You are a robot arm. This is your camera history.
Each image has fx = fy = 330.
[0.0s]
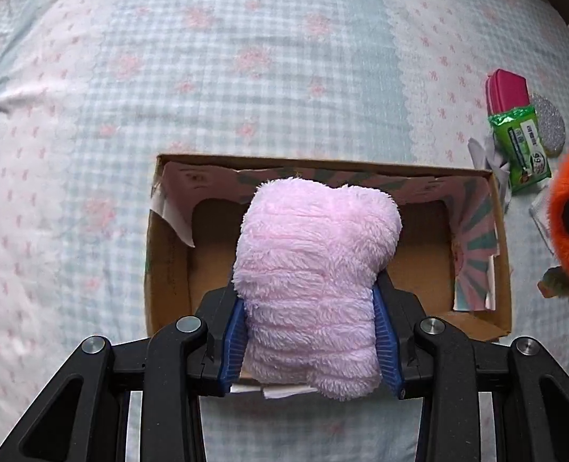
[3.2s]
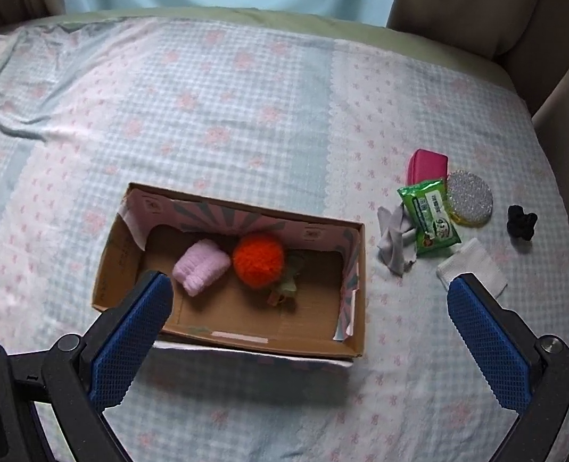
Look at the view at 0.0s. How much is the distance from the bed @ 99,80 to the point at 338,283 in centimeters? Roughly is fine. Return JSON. {"value_cm": 43}
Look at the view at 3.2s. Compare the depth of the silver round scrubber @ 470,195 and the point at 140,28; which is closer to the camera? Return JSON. {"value": "silver round scrubber @ 470,195"}
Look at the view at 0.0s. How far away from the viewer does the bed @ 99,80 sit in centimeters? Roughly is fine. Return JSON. {"value_cm": 36}
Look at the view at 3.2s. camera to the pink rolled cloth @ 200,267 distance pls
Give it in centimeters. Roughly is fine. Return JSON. {"value_cm": 43}
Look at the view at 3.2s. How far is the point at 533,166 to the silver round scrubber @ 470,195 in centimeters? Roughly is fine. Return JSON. {"value_cm": 24}
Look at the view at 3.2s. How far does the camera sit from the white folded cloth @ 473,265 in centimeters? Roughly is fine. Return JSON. {"value_cm": 48}
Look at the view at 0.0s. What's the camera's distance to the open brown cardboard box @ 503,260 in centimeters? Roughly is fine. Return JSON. {"value_cm": 27}
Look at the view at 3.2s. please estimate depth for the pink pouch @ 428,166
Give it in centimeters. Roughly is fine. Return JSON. {"value_cm": 52}
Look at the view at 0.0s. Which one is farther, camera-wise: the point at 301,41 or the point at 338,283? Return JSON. {"value": "point at 301,41"}
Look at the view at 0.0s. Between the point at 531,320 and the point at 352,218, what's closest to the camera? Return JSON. {"value": "point at 352,218"}
